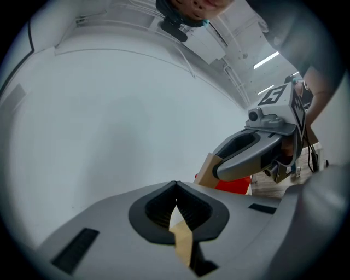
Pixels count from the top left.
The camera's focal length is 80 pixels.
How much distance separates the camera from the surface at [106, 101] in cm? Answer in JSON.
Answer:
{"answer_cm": 32.5}
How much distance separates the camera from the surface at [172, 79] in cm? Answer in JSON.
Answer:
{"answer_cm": 68.4}
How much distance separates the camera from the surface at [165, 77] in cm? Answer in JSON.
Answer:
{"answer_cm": 63.7}
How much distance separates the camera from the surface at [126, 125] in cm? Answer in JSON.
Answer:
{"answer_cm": 35.4}
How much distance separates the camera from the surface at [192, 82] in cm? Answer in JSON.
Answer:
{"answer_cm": 90.1}
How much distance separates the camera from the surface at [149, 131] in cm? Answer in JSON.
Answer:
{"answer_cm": 41.3}
